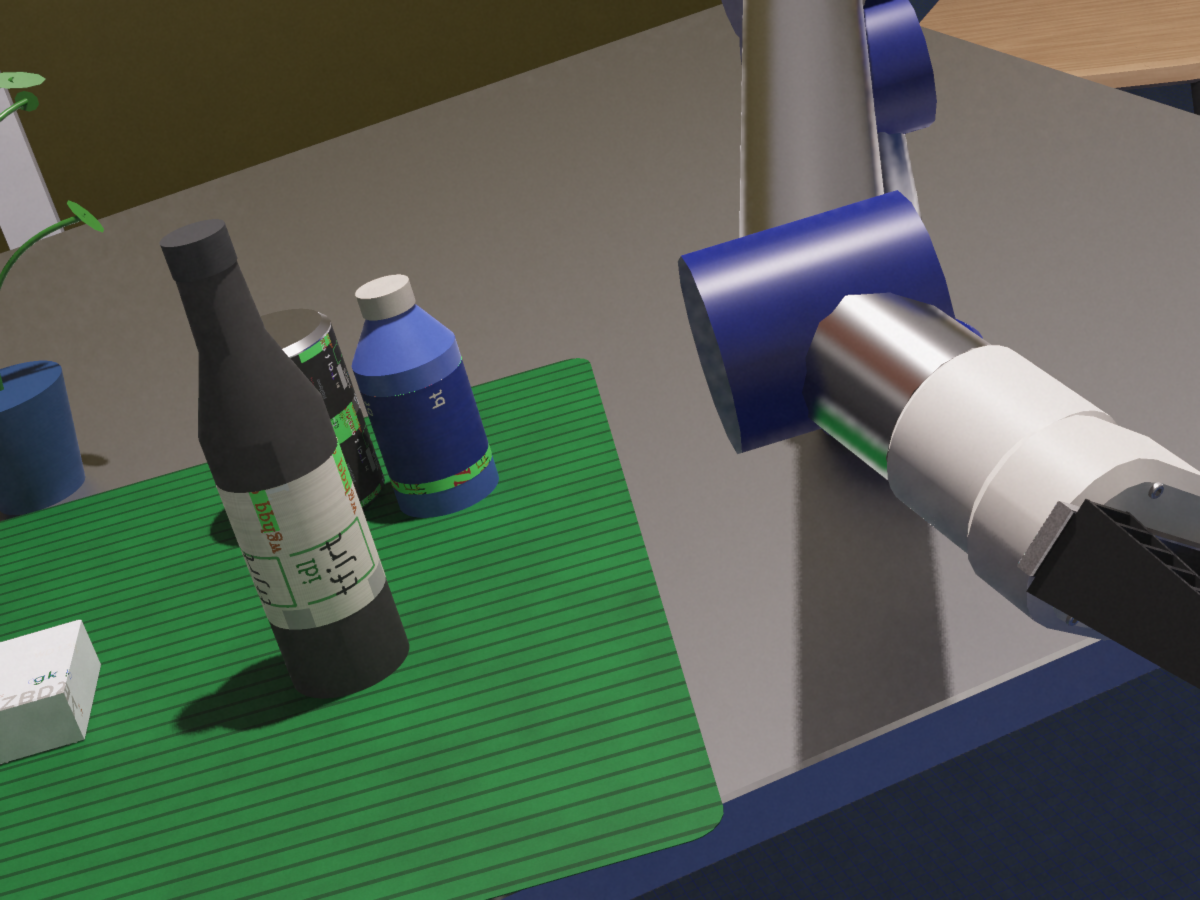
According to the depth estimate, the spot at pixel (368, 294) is 1041 millimetres from the camera.
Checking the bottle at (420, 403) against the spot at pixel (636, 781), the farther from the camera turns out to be the bottle at (420, 403).
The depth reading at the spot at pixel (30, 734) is 950 millimetres.
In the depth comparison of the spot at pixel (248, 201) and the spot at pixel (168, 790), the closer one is the spot at pixel (168, 790).
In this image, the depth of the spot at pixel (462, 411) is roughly 1062 millimetres.
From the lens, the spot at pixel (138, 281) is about 1611 millimetres away.
